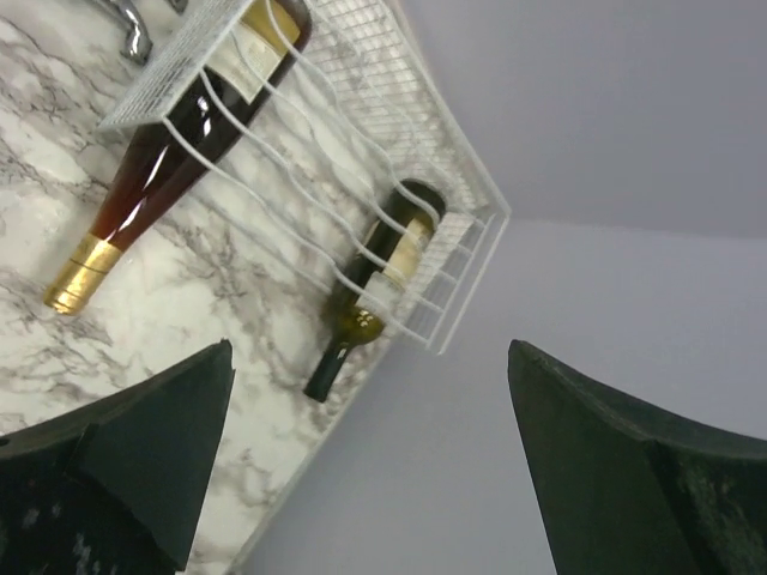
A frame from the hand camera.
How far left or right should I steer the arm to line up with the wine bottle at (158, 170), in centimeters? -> Something like 17.4 centimeters left.
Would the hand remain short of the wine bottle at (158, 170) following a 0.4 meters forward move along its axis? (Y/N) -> N
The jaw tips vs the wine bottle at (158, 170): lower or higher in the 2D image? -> The jaw tips are lower in the 2D image.
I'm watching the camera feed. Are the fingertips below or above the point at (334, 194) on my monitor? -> In the picture, the fingertips are below the point at (334, 194).
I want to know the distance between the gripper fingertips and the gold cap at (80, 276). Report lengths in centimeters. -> It measures 31.0 centimeters.
